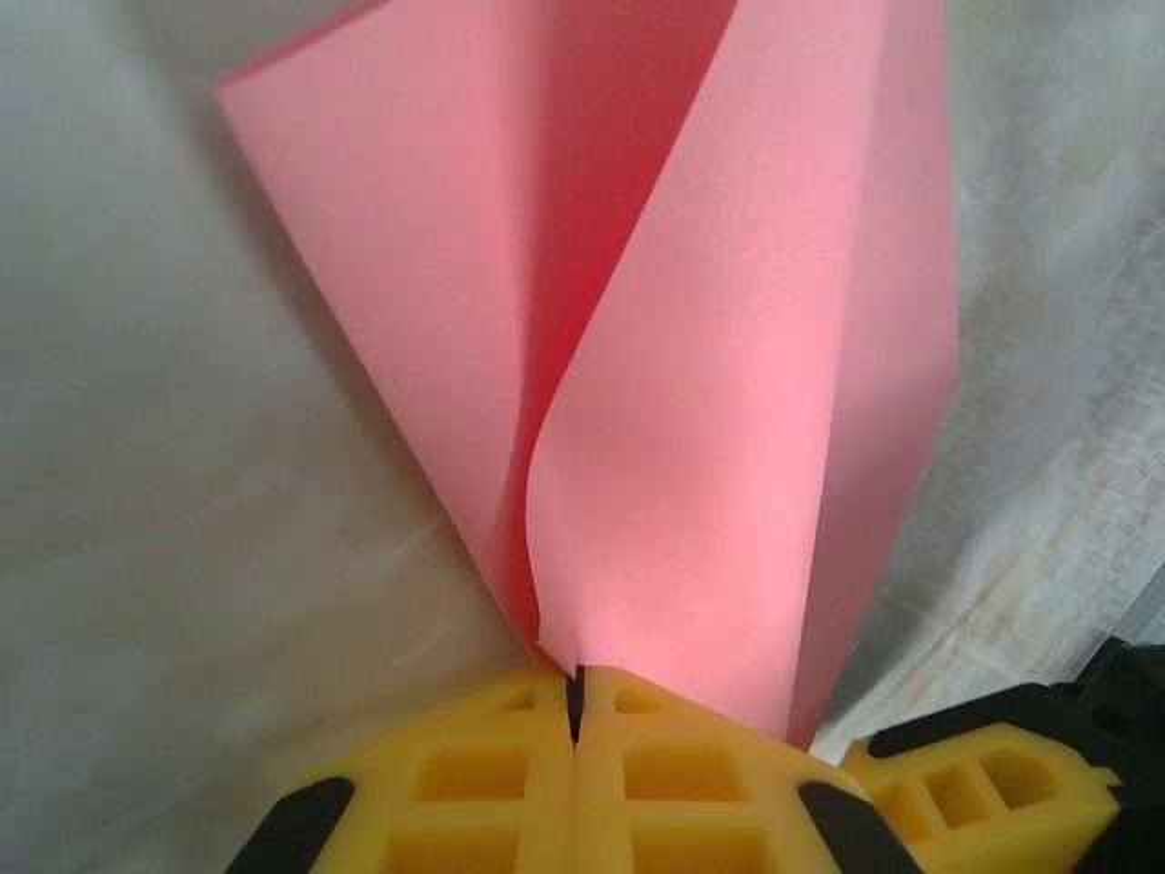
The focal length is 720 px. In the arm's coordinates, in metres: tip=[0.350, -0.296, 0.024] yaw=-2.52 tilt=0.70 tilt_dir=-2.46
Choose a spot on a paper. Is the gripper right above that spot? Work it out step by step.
Paper: pixel (727, 365)
Where the gripper would land: (538, 671)
Offset right in the image ~ 0.029 m
Offset up in the image ~ 0.039 m
Image right, in the arm's axes = (cos(yaw), sin(yaw)) = (cos(-2.52), sin(-2.52)) = (-0.813, -0.582)
Image up, in the arm's axes = (-sin(yaw), cos(yaw)) = (0.582, -0.813)
Move = offset right * image right + offset up * image up = 0.029 * (-0.813, -0.582) + 0.039 * (0.582, -0.813) = (-0.001, -0.049) m
Target = tip + move = (0.350, -0.296) + (-0.001, -0.049) = (0.349, -0.345) m
Length of the move = sqrt((-0.001)**2 + (-0.049)**2) = 0.049 m
Lined up (within 0.02 m)? 0.049 >= 0.02, so no
